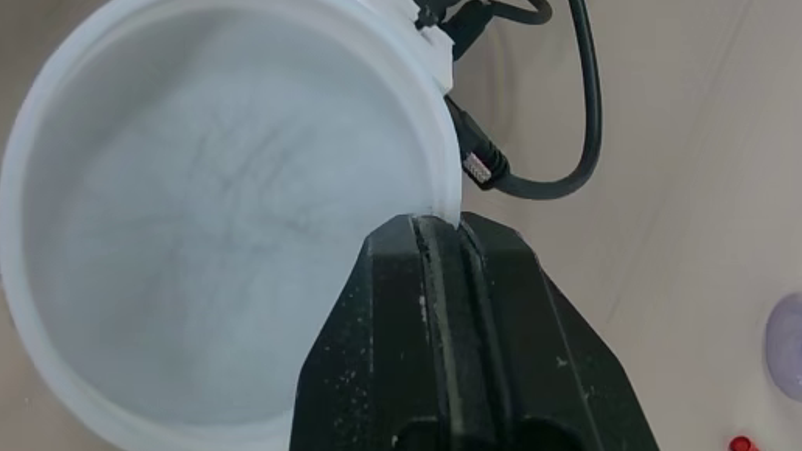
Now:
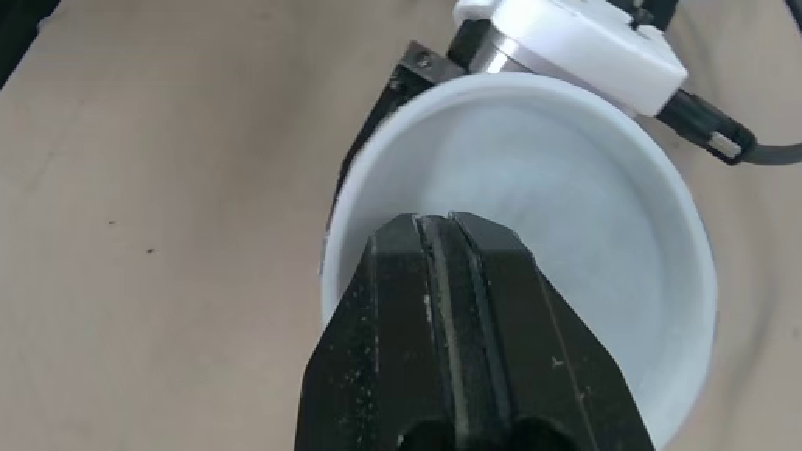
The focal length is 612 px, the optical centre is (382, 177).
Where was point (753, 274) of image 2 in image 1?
hidden
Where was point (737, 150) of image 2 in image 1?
[487, 175]
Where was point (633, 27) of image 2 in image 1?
[417, 25]
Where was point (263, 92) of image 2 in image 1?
out of view
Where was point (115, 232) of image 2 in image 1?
out of view
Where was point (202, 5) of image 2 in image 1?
out of view
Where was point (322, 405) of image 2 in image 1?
on the gripper
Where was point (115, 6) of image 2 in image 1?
out of view
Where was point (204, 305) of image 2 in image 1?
out of view
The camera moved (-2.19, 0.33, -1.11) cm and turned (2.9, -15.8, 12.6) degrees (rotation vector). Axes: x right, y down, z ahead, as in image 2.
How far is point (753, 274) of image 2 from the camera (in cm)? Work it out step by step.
Same point in image 1: hidden, so can't triangulate
Estimated depth ~ 26.3 cm
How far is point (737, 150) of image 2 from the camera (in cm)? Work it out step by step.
Same point in image 1: (487, 175)
Lens distortion: small
Without the rotation = (487, 175) rotated by (-2.9, 15.8, -12.6) degrees = (673, 162)
Shift in x = 673 - 737 = -64 px
Pixels from centre = 673 - 382 = 291 px
Depth = (focal length * move right - pixels from centre * move ahead) / shift = (612 * (-2.19) - 291 * (-1.11)) / (-64) = (-1340.28 - (-323.01)) / (-64) = -1017.27 / (-64) = 15.9 cm
